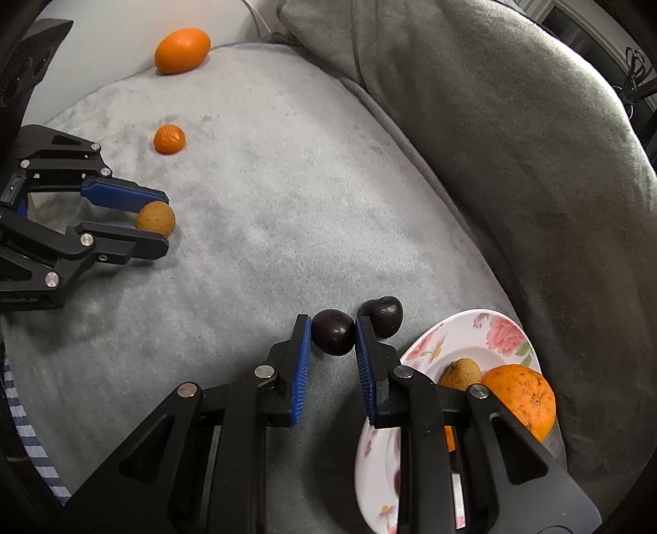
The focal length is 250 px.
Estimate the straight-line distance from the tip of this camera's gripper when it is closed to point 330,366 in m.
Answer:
0.028

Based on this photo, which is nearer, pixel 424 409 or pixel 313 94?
pixel 424 409

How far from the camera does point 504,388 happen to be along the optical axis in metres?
0.115

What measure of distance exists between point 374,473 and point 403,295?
0.117 metres

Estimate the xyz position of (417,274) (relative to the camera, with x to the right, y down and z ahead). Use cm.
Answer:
(6.4, 1.1, 17.9)

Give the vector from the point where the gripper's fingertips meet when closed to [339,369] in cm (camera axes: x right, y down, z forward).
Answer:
(0.4, 2.8, 1.0)

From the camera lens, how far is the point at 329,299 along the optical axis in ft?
0.508

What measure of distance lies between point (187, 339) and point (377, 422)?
0.110m

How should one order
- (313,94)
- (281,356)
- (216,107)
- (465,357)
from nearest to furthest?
(281,356)
(465,357)
(216,107)
(313,94)

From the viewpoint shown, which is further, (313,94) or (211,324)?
(313,94)

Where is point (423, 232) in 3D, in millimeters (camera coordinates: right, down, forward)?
(76, -22, 196)

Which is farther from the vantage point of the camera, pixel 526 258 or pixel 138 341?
pixel 526 258

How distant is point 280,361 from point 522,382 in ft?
0.489

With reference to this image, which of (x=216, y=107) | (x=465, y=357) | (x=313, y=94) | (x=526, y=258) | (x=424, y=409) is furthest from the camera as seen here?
(x=313, y=94)

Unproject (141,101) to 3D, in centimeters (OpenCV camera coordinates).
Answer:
(-20.4, -17.0, 17.4)

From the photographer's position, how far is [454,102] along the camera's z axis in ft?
0.548

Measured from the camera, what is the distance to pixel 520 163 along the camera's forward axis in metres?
0.144

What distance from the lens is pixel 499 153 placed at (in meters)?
0.156

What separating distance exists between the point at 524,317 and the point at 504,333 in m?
0.078

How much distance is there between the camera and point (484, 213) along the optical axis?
19.9 cm

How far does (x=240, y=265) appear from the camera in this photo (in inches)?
5.84

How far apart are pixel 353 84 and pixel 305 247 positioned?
23.2 cm

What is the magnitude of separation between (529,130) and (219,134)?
249 mm

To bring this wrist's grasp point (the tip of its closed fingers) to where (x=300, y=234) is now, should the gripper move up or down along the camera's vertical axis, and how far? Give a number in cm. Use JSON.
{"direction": "up", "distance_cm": 5.3}

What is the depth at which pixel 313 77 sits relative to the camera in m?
0.251

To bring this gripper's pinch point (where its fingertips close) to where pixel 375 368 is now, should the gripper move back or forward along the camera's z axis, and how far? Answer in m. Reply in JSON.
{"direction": "back", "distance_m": 0.048}

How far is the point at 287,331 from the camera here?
14.1 centimetres
